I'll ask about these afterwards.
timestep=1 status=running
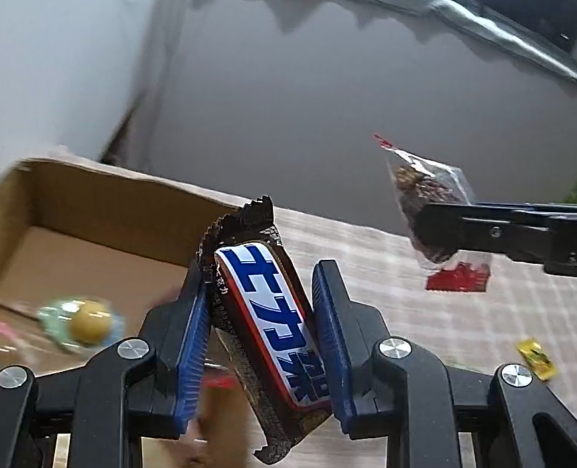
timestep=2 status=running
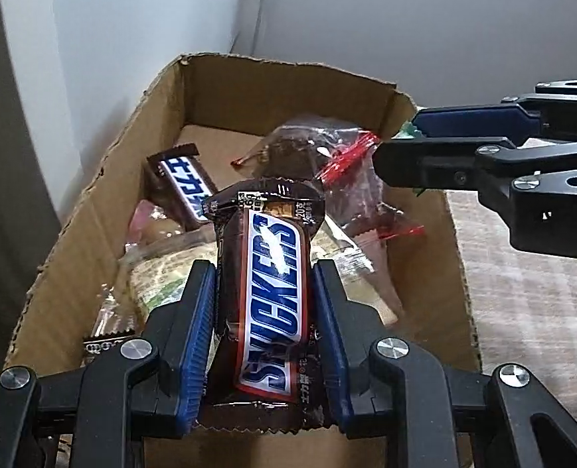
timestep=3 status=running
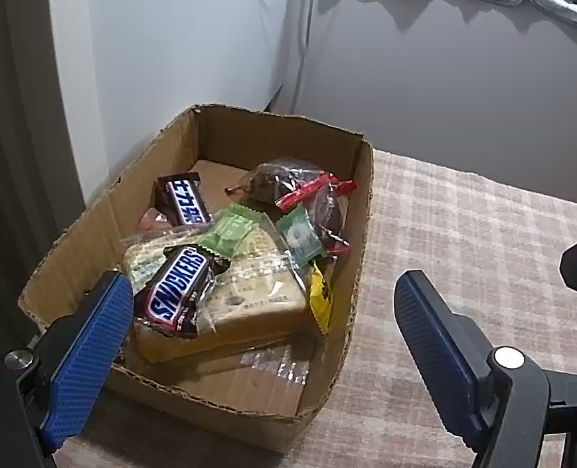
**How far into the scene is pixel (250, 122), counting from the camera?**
35.7 cm

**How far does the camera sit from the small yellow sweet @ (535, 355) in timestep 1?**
32.8 cm

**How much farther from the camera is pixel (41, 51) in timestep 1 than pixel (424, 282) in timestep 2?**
6.0 cm

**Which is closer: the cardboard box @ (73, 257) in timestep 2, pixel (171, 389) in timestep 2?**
Pixel (171, 389) in timestep 2

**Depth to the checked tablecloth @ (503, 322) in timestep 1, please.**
35.8 cm

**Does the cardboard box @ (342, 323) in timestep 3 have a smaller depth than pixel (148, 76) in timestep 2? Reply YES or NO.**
YES

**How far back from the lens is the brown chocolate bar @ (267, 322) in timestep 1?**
10.8 cm

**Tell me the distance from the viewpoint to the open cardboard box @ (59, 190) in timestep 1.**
24.7 cm

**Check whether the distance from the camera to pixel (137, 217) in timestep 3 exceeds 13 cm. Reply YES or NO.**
YES

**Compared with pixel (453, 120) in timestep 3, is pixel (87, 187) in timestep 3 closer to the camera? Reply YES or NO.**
YES

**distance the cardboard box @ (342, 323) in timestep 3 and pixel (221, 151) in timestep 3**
22.6 cm

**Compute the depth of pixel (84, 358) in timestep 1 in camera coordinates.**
21.3 cm

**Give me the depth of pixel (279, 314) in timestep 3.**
23.7 cm

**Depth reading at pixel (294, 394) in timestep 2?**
10.3 cm

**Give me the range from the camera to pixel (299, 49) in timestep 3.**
78.4 cm

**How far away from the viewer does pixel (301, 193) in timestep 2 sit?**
13.7 cm

